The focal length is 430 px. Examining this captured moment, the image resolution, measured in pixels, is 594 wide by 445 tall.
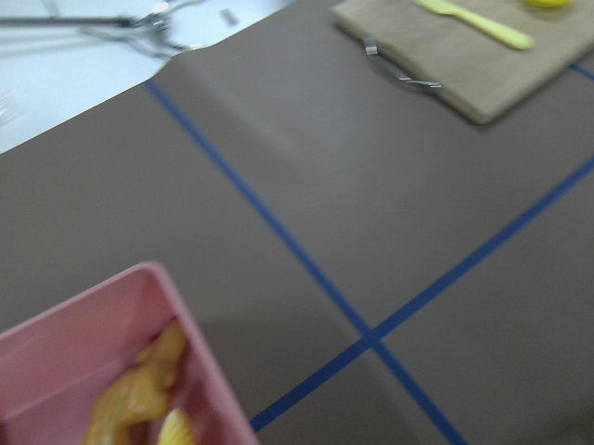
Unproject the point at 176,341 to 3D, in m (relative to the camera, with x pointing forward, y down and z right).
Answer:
(0.336, 0.091, -0.094)

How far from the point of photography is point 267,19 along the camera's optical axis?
56.5 centimetres

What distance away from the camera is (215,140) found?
1.533 feet

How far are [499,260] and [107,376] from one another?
34.3 cm

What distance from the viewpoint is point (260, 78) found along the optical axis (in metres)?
0.511

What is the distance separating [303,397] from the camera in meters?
0.332

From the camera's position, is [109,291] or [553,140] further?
[553,140]

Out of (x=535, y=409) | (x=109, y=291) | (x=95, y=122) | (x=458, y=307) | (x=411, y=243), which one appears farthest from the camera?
(x=95, y=122)

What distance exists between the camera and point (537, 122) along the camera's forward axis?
45.2 centimetres

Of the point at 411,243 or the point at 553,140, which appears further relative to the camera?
the point at 553,140

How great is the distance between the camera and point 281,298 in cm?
37.3

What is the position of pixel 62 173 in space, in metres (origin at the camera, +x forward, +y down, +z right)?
(0.457, -0.054, -0.249)

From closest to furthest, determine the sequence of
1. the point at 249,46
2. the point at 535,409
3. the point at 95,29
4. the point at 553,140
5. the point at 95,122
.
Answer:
1. the point at 535,409
2. the point at 553,140
3. the point at 95,122
4. the point at 249,46
5. the point at 95,29

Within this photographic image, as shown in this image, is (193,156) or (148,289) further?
(193,156)

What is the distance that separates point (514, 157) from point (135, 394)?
15.85 inches

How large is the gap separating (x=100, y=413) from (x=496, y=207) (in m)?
0.373

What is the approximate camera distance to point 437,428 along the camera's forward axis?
31.7cm

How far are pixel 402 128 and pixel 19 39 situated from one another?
0.681 m

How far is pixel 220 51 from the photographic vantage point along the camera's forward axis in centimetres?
53.9

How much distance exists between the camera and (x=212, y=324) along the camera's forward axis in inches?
14.37

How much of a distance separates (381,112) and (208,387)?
327 millimetres

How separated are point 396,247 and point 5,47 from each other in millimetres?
746

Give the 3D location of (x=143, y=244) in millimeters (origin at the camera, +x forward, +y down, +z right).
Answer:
(408, 18, -146)
